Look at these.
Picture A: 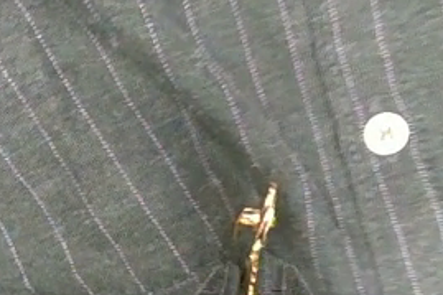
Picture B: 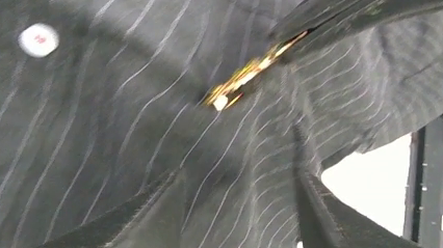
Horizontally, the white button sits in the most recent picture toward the left.
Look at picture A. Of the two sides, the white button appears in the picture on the right.
